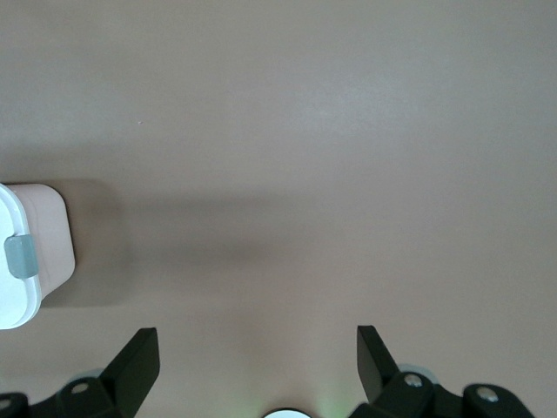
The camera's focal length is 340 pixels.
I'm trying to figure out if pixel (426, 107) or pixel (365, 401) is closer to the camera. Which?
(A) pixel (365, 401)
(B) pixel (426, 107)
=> B
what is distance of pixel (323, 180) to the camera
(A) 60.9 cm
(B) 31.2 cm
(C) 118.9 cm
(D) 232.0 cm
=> A
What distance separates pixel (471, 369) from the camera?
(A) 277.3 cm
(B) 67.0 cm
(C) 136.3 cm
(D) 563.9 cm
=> B
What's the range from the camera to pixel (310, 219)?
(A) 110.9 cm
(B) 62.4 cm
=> B
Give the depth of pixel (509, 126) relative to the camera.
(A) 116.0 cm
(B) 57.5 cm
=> B
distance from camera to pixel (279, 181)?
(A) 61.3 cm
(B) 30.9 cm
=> A
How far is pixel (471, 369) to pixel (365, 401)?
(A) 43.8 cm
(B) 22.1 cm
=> B
